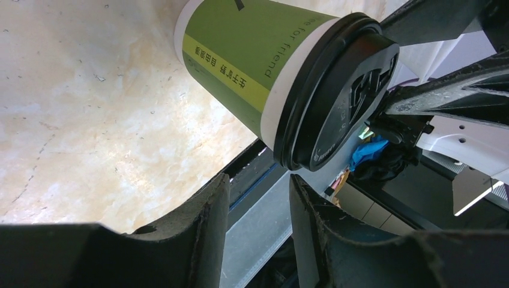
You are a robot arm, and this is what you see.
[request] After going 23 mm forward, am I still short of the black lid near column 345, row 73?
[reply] no
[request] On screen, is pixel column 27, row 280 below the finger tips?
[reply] yes
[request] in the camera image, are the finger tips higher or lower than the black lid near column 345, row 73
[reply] lower
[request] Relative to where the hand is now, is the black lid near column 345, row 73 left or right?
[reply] right
